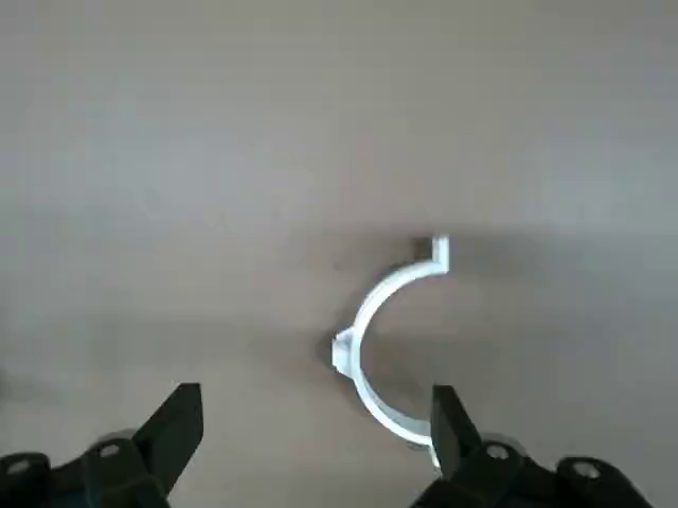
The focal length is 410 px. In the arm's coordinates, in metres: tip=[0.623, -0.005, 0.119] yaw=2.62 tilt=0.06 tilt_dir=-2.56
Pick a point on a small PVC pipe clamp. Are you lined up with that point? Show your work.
Small PVC pipe clamp: at (346, 343)
Where the gripper would land: (326, 323)
Gap right in the picture: about 0.012 m
Gap up in the picture: about -0.011 m
Picture right, in the arm's axes = (cos(yaw), sin(yaw)) = (cos(2.62), sin(2.62)) = (-0.867, 0.498)
Picture up, in the arm's axes = (-sin(yaw), cos(yaw)) = (-0.498, -0.867)
Move = gap right * picture right + gap up * picture up = 0.012 * (-0.867, 0.498) + (-0.011) * (-0.498, -0.867) = (-0.005, 0.016) m
New position = tip + move = (0.623, -0.005) + (-0.005, 0.016) = (0.618, 0.011) m
Distance to move = sqrt((-0.005)^2 + 0.016^2) = 0.017 m
Lined up (within 0.02 m)? 0.017 < 0.02, so yes
